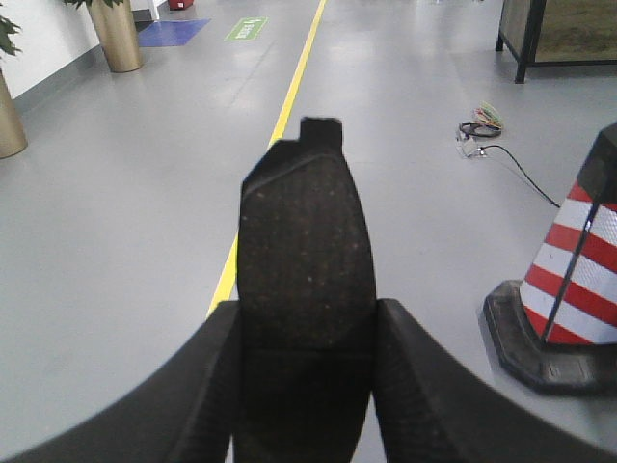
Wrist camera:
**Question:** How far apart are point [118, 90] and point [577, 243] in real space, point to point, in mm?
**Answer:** 3065

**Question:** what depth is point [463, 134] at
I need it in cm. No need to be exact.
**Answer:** 238

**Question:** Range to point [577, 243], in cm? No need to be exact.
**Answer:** 110

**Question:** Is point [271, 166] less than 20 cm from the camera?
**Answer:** yes

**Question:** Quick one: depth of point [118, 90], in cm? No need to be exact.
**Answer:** 330

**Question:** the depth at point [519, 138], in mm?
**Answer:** 2326

